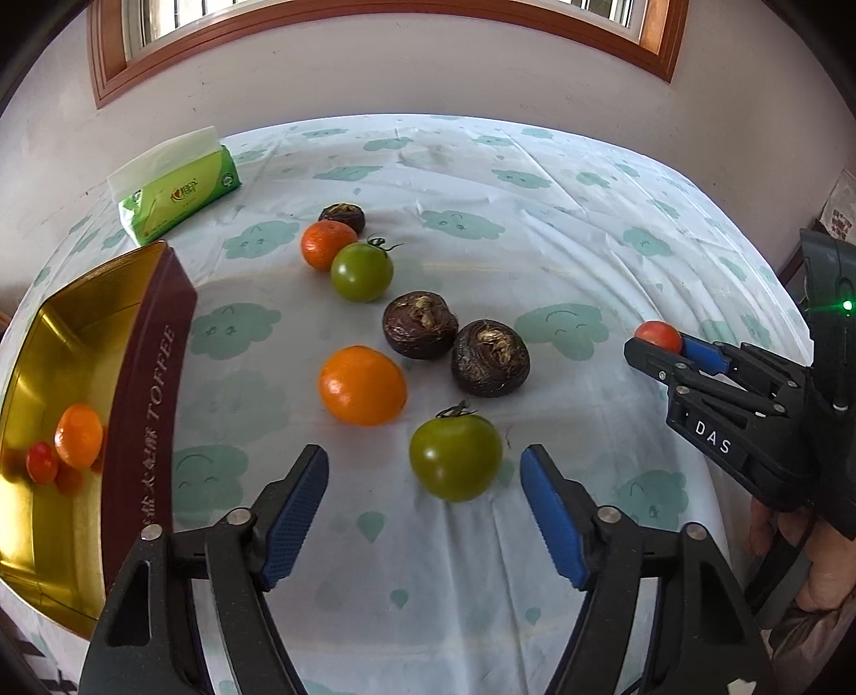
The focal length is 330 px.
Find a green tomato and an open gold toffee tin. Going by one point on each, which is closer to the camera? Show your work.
Green tomato: pixel (456, 458), depth ≈ 11.5 cm
Open gold toffee tin: pixel (161, 342), depth ≈ 14.1 cm
Compare the depths: 11.5 < 14.1
Closer to the camera: green tomato
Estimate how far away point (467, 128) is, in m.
0.41
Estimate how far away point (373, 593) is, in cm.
11.1
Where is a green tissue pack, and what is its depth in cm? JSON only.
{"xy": [180, 195], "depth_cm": 22.9}
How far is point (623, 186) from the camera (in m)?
0.35
